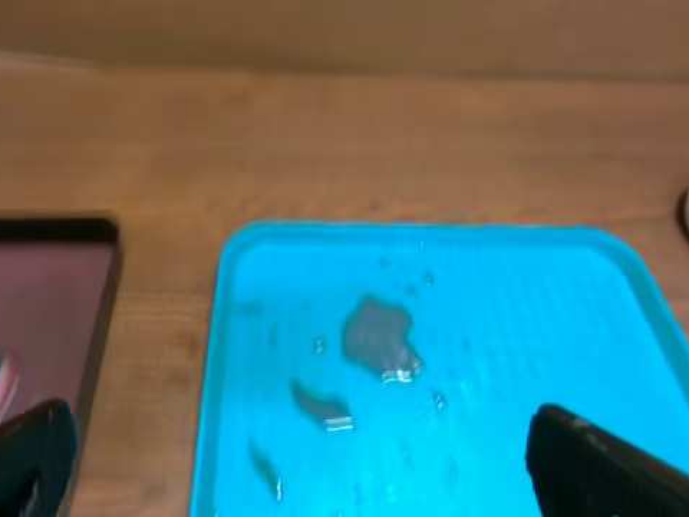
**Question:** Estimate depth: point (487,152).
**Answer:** Its depth is about 58.0 centimetres.

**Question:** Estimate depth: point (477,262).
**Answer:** Its depth is about 47.4 centimetres.

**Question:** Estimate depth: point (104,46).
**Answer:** Its depth is about 63.7 centimetres.

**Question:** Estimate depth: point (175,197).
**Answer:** Its depth is about 48.9 centimetres.

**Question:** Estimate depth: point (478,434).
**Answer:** Its depth is about 37.3 centimetres.

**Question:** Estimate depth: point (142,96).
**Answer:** Its depth is about 58.5 centimetres.

